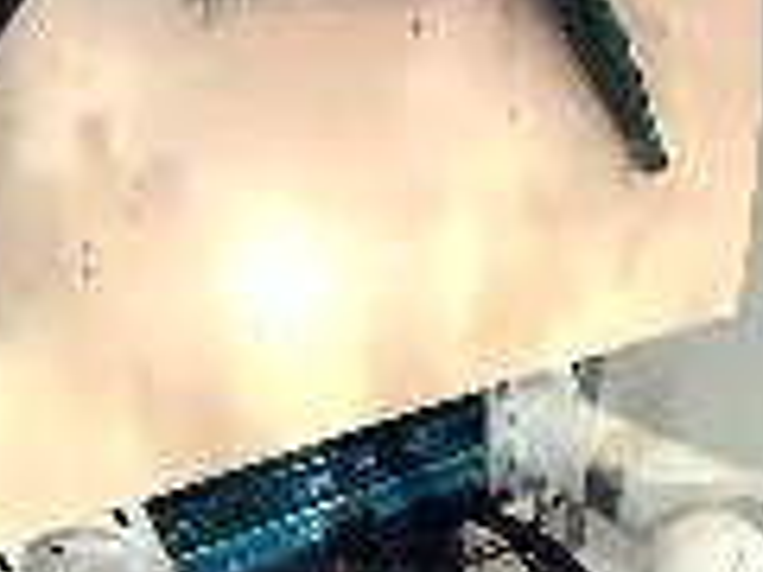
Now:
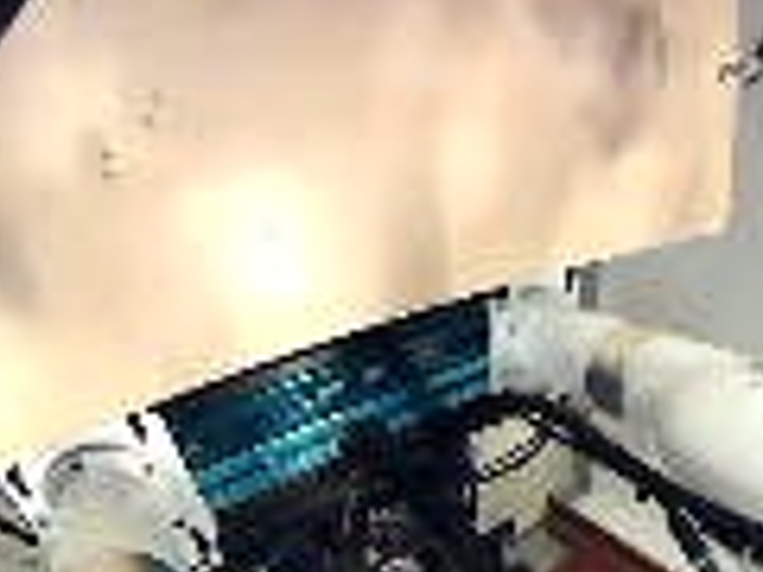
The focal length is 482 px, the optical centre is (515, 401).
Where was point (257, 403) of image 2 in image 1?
[244, 489]
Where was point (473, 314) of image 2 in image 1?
[471, 407]
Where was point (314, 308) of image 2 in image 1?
[307, 404]
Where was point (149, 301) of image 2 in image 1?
[133, 403]
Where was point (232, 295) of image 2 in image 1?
[219, 398]
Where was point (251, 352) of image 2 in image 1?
[239, 453]
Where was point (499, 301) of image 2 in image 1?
[498, 393]
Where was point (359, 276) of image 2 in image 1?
[354, 376]
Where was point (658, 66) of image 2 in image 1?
[677, 152]
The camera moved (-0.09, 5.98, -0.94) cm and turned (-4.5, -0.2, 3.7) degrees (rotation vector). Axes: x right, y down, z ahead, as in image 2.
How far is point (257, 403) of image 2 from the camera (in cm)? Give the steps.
In image 1: (244, 489)
Lens distortion: too large to triangulate
Estimated depth ≈ 37.7 cm
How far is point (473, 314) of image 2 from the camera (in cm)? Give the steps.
In image 1: (471, 407)
Lens distortion: small
Corrected for the turn = (471, 407) rotated by (4.5, 0.2, -3.7) degrees = (472, 372)
Disparity in y = 372 − 314 = 58 px
Pixels from centre = 372 − 401 = -29 px
Depth = (focal length × move down − pixels from centre × move ahead) ÷ disparity = (482 × 5.98 − (-29) × (-0.94)) ÷ 58 = (2882.36 − 27.26) ÷ 58 = 2855.1 ÷ 58 = 49.2 cm
